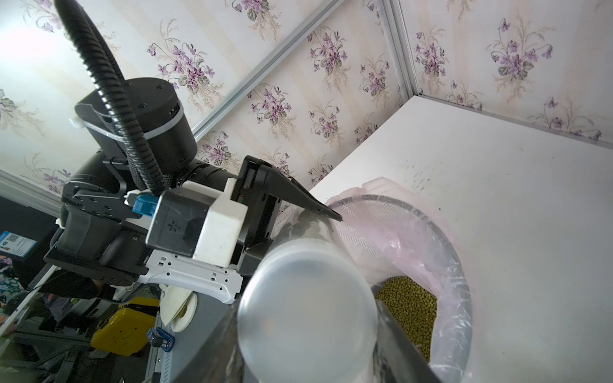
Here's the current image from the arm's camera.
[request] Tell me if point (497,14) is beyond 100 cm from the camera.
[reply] Nope
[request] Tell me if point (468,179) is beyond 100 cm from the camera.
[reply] Nope
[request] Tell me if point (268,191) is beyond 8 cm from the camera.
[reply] Yep
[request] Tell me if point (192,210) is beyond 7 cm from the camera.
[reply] Yep
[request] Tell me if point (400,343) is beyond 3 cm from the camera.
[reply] Yep
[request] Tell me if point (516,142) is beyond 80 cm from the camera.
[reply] Nope
